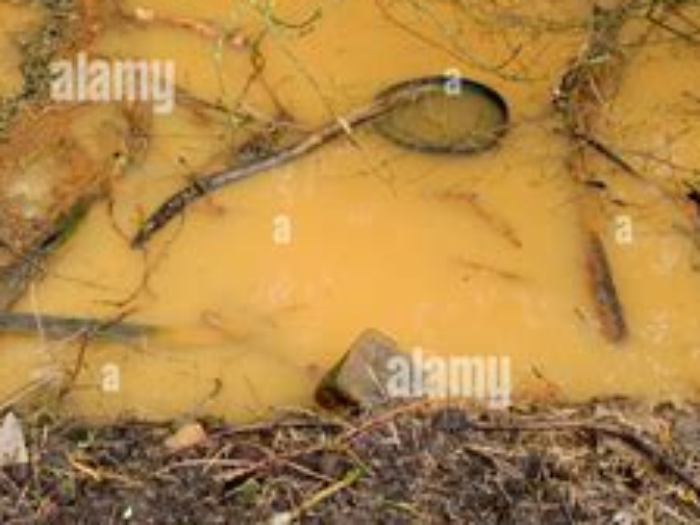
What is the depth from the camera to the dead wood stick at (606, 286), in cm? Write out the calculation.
Edges: (587, 233), (619, 342)
Real size across the line of sight ≈ 34.0 cm
Apparent size = sqrt((619 - 587)^2 + (342 - 233)^2) = 114 px
Focal length ≈ 1770 px
Distance from the camera = focal length * real size / apparent size = 1770 * 34.0 / 114 = 527.9 cm
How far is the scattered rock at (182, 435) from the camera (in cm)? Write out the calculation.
Edges: (165, 447), (205, 428)
Real size across the line of sight ≈ 12.1 cm
Apparent size = sqrt((205 - 165)^2 + (447 - 428)^2) = 44 px
Distance from the camera = focal length * real size / apparent size = 1770 * 12.1 / 44 = 486.8 cm
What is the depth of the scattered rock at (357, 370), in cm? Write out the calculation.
Edges: (315, 388), (410, 388)
Real size across the line of sight ≈ 26.3 cm
Apparent size = 410 - 315 = 95 px
Distance from the camera = focal length * real size / apparent size = 1770 * 26.3 / 95 = 490.0 cm
